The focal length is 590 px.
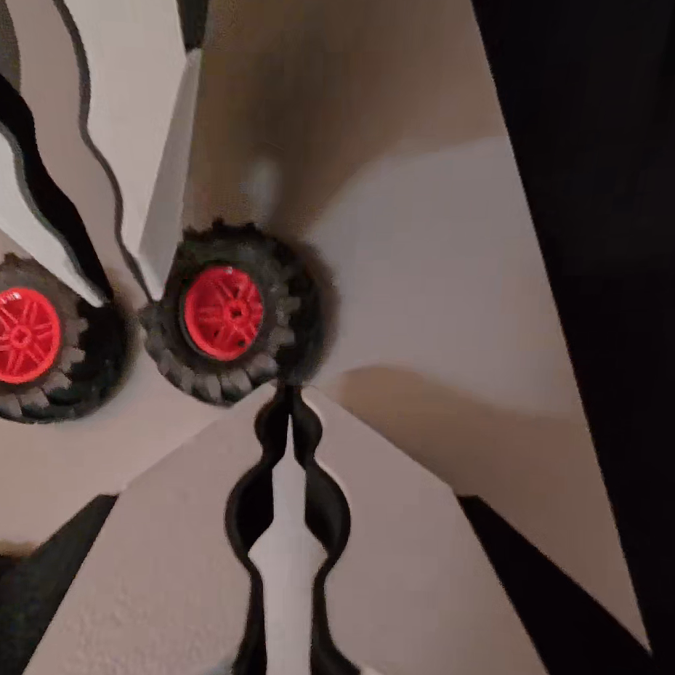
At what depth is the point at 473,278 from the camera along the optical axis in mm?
198

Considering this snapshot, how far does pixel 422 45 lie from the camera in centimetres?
21.7

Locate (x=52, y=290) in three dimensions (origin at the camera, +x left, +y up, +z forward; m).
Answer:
(0.092, 0.013, 0.187)

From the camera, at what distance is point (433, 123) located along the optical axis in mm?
211

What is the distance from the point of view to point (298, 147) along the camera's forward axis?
0.703 ft

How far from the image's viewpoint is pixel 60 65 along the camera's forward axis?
23.2 cm

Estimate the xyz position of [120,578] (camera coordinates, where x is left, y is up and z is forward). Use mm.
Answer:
(30, -34, 74)

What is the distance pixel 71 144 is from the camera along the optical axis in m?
0.224

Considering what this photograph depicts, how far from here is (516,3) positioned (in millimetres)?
301

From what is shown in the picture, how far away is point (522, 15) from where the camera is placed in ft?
0.977

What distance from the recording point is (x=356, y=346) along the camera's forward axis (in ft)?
0.647
